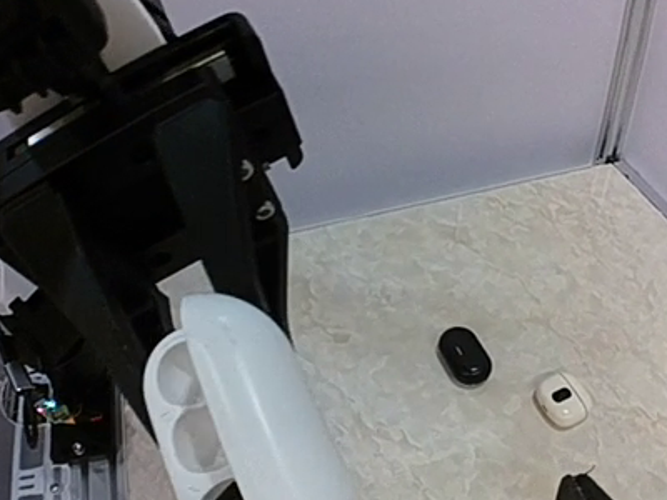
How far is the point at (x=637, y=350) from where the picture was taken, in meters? 0.532 m
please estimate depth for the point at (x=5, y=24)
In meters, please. 0.091 m
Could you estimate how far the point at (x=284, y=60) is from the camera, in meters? 0.610 m
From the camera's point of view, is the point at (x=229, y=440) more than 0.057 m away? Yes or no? Yes
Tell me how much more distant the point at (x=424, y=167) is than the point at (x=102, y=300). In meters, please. 0.632 m
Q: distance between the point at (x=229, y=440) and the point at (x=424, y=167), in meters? 0.698 m
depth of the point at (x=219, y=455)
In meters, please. 0.106 m
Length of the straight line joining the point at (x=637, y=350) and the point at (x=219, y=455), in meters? 0.550 m
